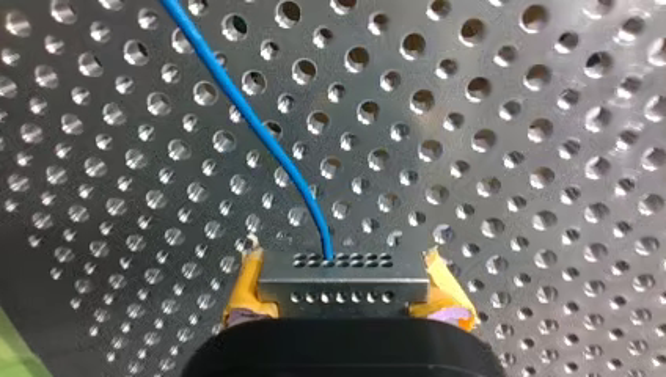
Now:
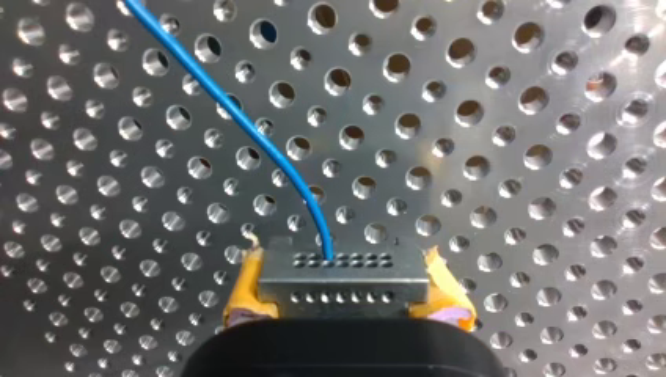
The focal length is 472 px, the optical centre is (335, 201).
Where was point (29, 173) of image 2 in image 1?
[20, 155]
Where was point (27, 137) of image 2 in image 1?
[17, 121]
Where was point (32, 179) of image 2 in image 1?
[23, 161]
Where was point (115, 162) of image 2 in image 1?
[101, 145]
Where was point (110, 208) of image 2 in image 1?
[98, 187]
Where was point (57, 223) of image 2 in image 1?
[48, 202]
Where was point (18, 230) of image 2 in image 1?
[11, 208]
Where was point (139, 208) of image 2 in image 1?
[124, 187]
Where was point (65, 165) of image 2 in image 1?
[54, 148]
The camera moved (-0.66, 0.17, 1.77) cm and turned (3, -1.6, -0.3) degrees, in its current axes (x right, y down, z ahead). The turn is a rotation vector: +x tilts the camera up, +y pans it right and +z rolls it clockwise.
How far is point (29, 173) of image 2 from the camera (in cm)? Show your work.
In image 1: (20, 155)
Lens distortion: small
Without the rotation = (20, 155) rotated by (-3, 1.6, 0.3) degrees = (40, 179)
Shift in x = 40 - 29 = 11 px
Pixels from centre = 40 - 335 = -295 px
Depth = (focal length * move right - pixels from centre * move ahead) / shift = (472 * (-0.66) - (-295) * 1.77) / 11 = (-311.52 - (-522.15)) / 11 = 210.63 / 11 = 19.1 cm
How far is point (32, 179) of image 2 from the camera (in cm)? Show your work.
In image 1: (23, 161)
Lens distortion: small
Without the rotation = (23, 161) rotated by (-3, 1.6, 0.3) degrees = (43, 185)
Shift in x = 43 - 32 = 11 px
Pixels from centre = 43 - 335 = -292 px
Depth = (focal length * move right - pixels from centre * move ahead) / shift = (472 * (-0.66) - (-292) * 1.77) / 11 = (-311.52 - (-516.84)) / 11 = 205.32 / 11 = 18.7 cm
